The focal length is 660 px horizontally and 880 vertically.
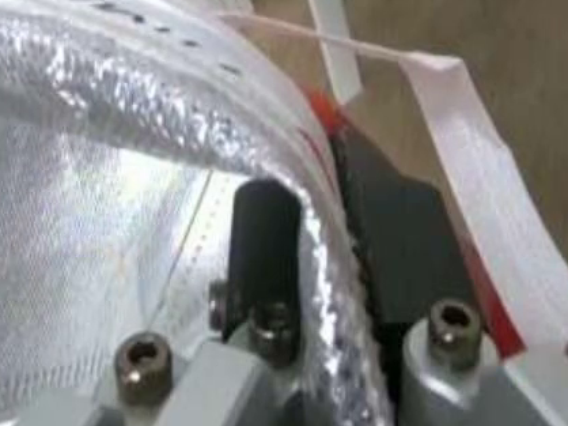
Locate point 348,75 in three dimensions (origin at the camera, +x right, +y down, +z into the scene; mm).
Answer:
(115, -186, 1186)

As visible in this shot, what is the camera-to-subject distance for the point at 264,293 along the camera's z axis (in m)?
0.104

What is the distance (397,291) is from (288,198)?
0.022m

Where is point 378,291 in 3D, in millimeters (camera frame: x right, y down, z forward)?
(15, 9, 106)

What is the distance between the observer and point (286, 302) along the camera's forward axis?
0.104 m

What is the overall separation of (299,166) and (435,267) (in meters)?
0.027

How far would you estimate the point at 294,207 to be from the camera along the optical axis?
0.114m

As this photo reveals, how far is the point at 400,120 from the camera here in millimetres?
1123

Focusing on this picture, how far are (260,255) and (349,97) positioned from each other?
3.635ft

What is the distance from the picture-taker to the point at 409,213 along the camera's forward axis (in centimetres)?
12.2

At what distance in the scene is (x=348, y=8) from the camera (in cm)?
130.7

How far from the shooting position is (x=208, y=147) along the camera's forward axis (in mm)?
118

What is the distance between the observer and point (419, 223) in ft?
0.396

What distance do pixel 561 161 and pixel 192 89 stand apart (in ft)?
3.116
